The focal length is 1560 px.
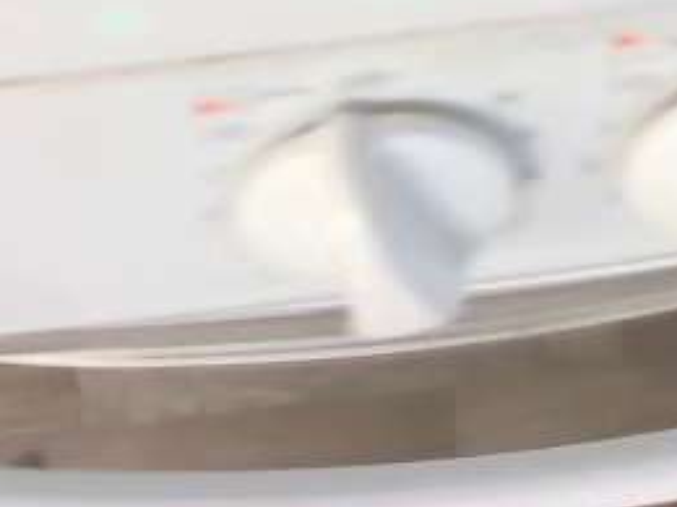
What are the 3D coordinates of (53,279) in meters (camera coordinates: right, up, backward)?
(-0.056, -0.005, -0.309)

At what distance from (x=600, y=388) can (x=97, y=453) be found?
14.33 inches

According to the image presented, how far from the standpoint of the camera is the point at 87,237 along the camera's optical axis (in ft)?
0.97

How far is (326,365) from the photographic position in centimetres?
113.5

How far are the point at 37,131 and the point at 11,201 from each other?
24mm

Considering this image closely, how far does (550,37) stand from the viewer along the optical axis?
252 mm

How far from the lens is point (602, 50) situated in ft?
0.84

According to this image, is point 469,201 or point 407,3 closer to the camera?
point 407,3

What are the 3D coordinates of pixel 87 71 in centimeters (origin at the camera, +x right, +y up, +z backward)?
(-4.0, 2.9, -25.0)

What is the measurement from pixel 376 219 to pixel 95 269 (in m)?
0.07

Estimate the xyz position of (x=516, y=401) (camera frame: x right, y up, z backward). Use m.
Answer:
(0.129, -0.107, -1.132)

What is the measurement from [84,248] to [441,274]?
6.9 centimetres

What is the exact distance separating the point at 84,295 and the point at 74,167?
0.159 feet

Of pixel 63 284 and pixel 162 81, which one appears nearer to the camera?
pixel 162 81

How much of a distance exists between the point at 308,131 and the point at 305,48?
20mm

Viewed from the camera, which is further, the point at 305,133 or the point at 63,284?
the point at 63,284

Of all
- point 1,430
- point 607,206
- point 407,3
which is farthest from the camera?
point 1,430

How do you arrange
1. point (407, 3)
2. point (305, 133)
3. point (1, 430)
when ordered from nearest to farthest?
point (407, 3), point (305, 133), point (1, 430)

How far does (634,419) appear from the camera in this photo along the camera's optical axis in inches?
44.52

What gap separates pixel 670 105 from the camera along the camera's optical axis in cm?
27.1

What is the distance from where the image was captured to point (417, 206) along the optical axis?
0.890 ft

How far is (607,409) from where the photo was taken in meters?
1.13

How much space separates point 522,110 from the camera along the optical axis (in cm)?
26.9
